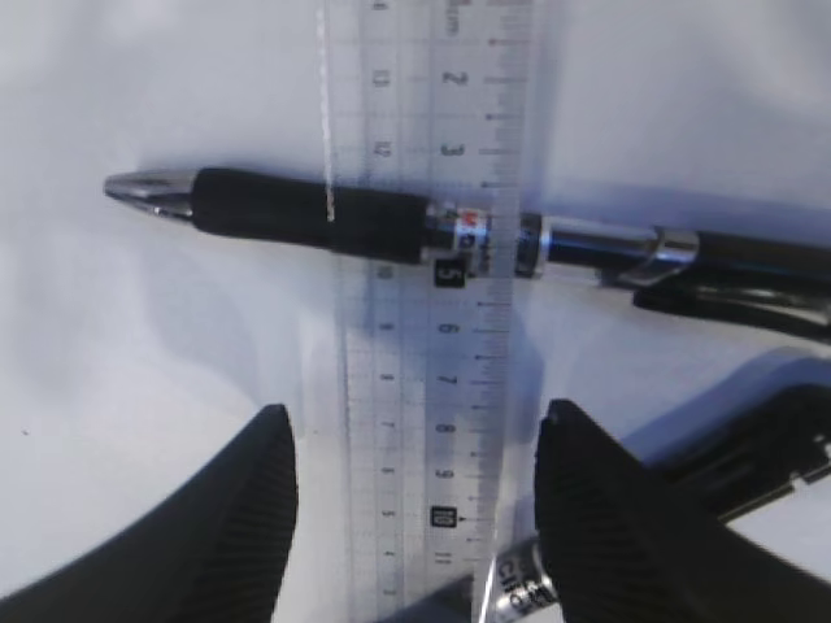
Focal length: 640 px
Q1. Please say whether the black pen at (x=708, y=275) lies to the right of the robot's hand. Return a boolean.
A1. True

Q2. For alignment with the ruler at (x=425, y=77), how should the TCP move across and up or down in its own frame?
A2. You'd move 0.3 cm right and 6.1 cm up.

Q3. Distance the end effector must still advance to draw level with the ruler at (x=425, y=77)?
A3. The ruler at (x=425, y=77): 0.7 cm.

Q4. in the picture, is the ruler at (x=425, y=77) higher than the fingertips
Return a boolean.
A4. True.

